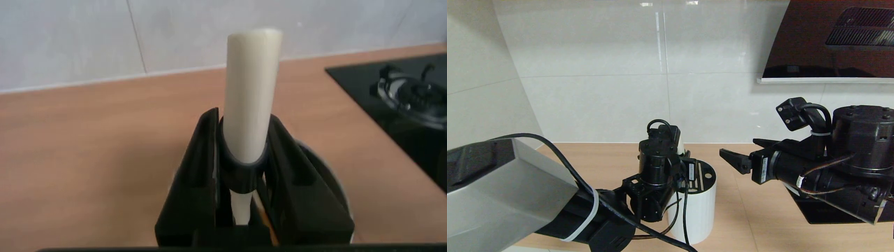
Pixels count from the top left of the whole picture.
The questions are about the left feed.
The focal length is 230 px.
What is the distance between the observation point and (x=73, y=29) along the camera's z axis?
50.9 centimetres

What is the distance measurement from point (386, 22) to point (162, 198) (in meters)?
0.876

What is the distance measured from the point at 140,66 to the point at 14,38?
264mm

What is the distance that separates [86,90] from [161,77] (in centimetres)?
18.3

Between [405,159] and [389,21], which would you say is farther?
[389,21]

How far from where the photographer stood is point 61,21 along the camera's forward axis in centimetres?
49.1

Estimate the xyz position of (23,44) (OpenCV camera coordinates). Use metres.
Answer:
(-0.443, -0.189, 0.505)

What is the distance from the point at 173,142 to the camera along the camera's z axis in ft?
1.485

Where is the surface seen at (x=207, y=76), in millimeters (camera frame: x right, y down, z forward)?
(-37, -142, 620)

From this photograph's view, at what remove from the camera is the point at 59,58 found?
0.546m

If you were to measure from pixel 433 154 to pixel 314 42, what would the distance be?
433mm

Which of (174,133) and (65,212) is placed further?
(174,133)

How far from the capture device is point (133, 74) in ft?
2.027

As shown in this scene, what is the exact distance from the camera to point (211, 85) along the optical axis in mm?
596

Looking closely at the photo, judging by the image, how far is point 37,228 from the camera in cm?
32.7

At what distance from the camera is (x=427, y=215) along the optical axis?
37.6cm

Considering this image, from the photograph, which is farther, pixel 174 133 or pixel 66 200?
pixel 174 133
